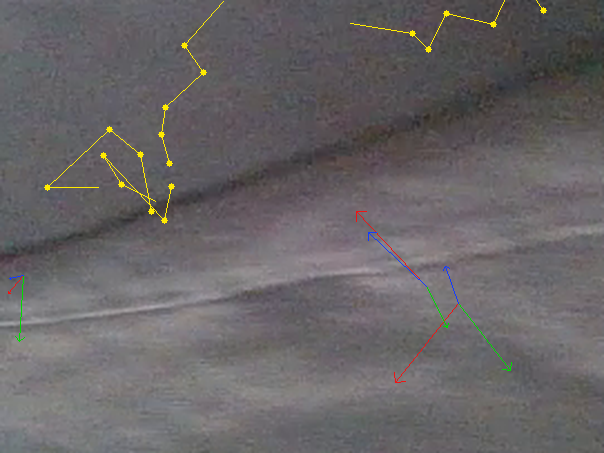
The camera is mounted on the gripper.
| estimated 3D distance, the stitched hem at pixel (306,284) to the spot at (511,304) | 4 centimeters |
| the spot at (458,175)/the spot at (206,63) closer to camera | The spot at (458,175) |
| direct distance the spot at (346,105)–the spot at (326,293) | 4 centimeters |
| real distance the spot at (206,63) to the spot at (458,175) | 5 centimeters |
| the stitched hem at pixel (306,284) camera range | 17 centimeters |
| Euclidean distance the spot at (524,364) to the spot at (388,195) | 4 centimeters |
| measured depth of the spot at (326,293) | 16 centimeters |
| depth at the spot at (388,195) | 15 centimeters |
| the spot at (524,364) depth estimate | 15 centimeters |
